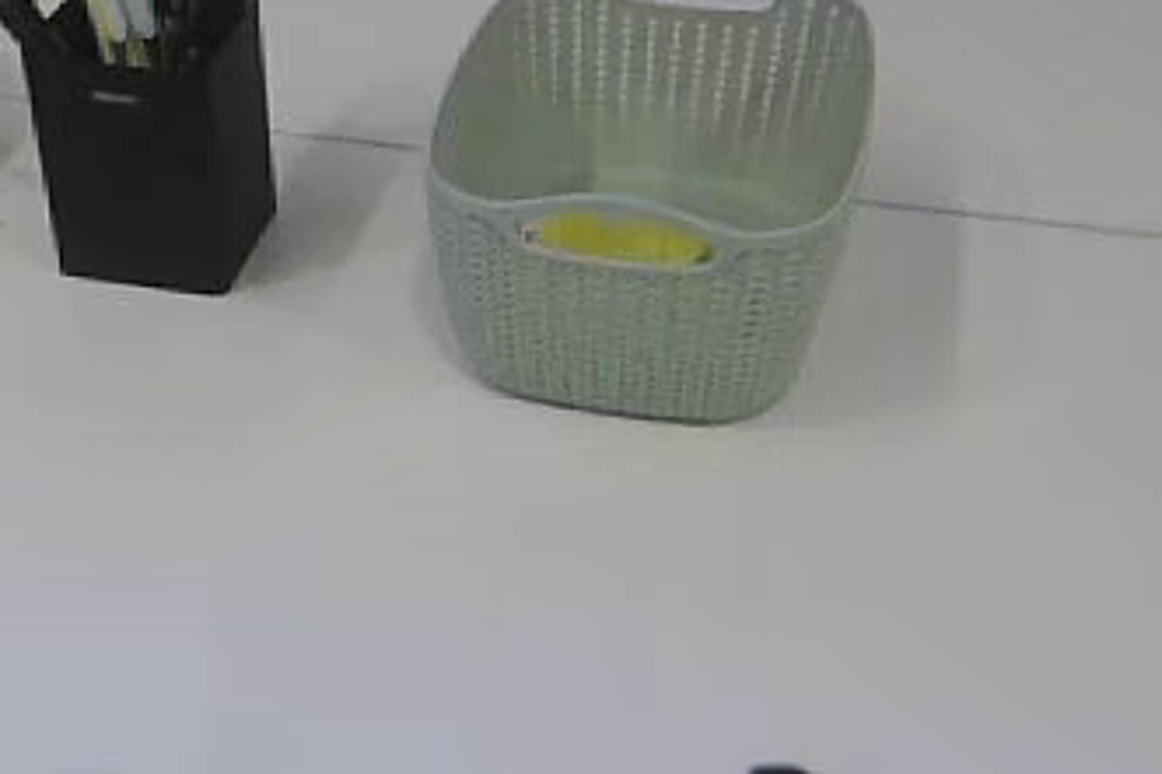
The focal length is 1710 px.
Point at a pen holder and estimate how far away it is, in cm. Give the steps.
Position in the image: (155, 152)
Edge pixels: (41, 152), (268, 134)
Apparent span = √((268 − 41)² + (152 − 134)²) = 228 px
Actual span ≈ 9.2 cm
Depth = focal length × actual span / apparent span = 1710 × 9.2 / 228 = 69.0 cm
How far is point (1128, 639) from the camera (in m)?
0.542
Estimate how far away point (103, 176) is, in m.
0.681
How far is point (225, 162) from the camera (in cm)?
67.9
